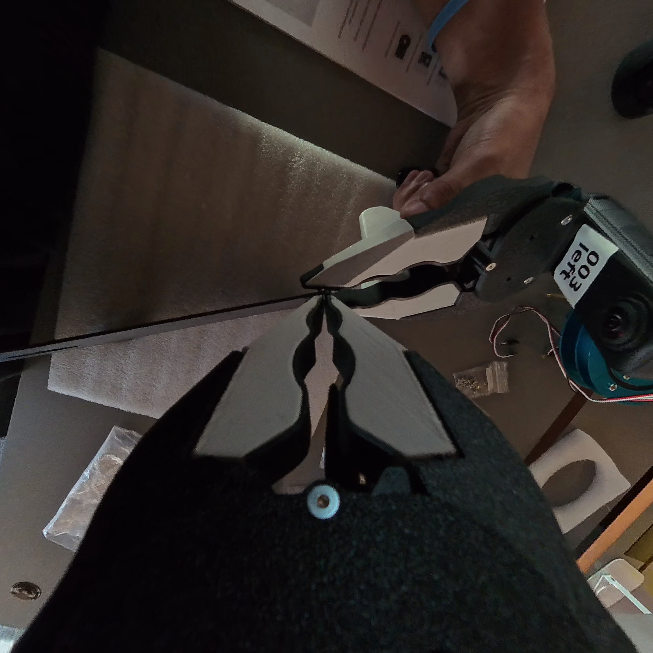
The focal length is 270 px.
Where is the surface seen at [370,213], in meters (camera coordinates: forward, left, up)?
(0.179, -0.029, 0.074)

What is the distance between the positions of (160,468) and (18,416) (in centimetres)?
37.8

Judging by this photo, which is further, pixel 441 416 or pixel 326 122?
pixel 326 122

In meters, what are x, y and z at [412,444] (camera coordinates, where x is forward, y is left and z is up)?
(0.066, -0.021, -0.028)

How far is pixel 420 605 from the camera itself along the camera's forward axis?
4.0 cm

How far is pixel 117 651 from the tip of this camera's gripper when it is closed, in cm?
13.3

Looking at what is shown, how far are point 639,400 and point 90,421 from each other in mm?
526

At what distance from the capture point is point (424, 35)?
228 mm

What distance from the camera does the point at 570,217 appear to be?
5.99 inches

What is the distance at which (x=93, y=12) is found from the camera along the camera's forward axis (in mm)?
199

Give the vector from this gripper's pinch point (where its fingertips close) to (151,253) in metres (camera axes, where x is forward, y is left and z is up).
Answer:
(0.104, 0.162, 0.053)

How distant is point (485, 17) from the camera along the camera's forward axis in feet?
0.59

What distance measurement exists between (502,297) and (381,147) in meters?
0.17

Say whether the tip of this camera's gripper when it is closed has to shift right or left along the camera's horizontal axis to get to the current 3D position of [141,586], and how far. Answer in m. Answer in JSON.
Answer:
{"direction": "left", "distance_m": 0.027}

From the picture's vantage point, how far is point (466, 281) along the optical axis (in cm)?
17.9

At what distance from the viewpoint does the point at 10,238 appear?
0.691ft

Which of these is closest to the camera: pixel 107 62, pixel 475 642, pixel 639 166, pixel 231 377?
pixel 475 642

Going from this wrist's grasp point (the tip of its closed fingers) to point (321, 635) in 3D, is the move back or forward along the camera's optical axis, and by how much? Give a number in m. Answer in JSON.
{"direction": "back", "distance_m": 0.115}

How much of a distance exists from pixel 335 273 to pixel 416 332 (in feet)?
0.59

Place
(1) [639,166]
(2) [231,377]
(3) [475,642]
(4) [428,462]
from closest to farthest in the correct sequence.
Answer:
1. (3) [475,642]
2. (4) [428,462]
3. (2) [231,377]
4. (1) [639,166]

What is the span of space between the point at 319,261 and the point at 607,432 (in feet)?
1.41

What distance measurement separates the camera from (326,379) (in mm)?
306

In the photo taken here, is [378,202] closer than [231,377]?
No

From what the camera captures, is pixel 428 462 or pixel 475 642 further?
pixel 428 462

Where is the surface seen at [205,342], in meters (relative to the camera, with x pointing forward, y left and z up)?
(0.283, 0.124, -0.016)

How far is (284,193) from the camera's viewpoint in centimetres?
25.0

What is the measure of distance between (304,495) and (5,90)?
0.29 metres
